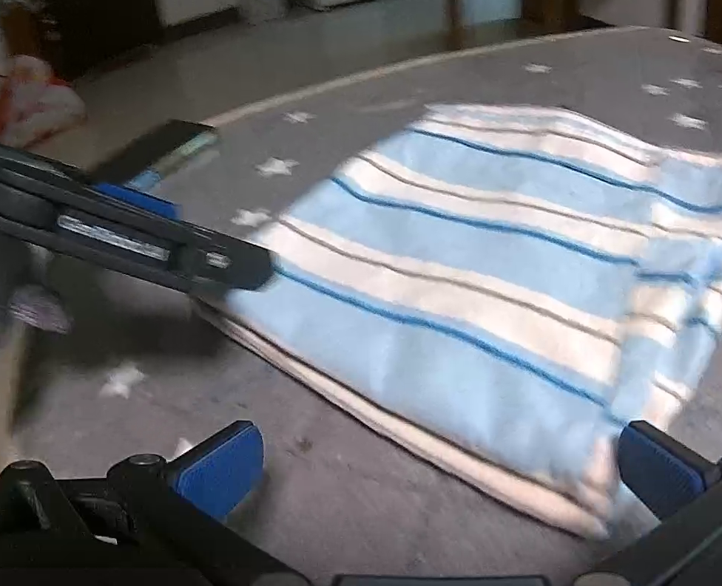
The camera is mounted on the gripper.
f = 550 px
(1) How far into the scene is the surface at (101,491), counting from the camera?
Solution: Around 82 mm.
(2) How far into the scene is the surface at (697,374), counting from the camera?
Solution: Around 182 mm.
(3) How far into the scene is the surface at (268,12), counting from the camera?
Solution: Around 3754 mm.
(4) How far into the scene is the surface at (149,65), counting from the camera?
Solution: Around 3419 mm.
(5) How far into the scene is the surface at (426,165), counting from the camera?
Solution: Around 297 mm.
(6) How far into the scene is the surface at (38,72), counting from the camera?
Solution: Around 2494 mm.
